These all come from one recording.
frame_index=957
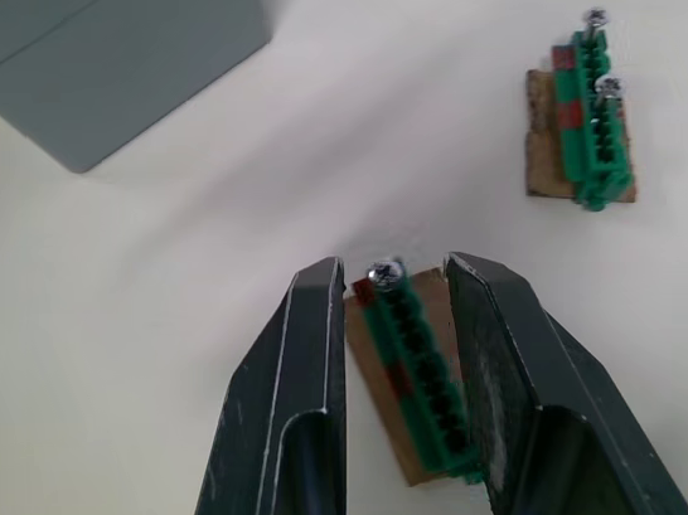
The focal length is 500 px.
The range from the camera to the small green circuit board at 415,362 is 10.2 centimetres.
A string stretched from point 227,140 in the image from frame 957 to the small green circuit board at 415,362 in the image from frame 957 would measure 8.0 centimetres.
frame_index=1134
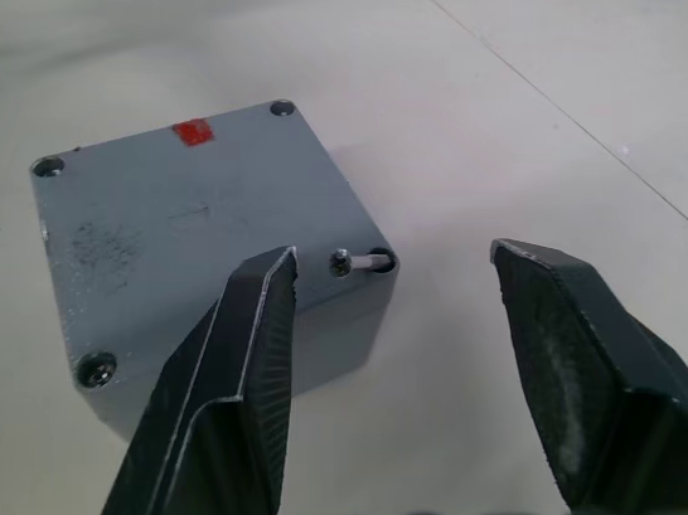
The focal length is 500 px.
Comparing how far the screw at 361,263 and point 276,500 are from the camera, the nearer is point 276,500.
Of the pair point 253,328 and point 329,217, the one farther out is point 329,217.
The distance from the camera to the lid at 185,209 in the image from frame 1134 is 12.5 centimetres.
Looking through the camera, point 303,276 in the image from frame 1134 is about 11.5 centimetres away.
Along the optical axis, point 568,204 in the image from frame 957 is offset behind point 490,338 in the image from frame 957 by 5.1 centimetres.
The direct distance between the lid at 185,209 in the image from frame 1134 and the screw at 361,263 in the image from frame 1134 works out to 4.7 centimetres.
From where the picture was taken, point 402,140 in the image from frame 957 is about 13.3 centimetres away.
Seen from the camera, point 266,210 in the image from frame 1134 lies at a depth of 12.8 centimetres.
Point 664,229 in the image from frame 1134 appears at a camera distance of 20.7 centimetres.
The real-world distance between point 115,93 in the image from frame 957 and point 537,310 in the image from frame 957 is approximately 11.4 centimetres.
